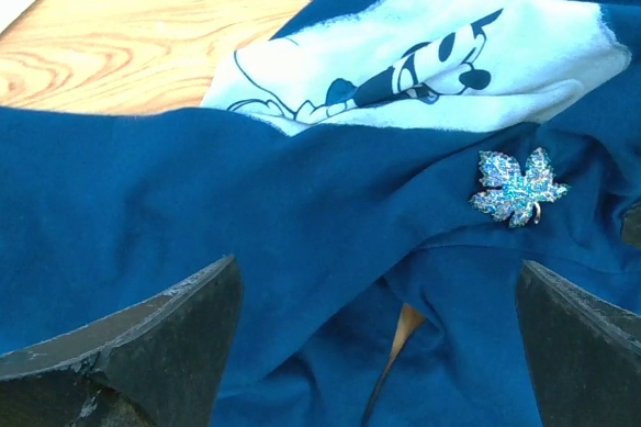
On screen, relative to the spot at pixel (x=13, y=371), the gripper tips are higher.
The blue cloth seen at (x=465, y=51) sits 10.2cm from the gripper's fingertips.
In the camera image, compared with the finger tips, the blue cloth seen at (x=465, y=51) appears higher.
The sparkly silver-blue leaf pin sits 9.1cm from the gripper's fingertips.
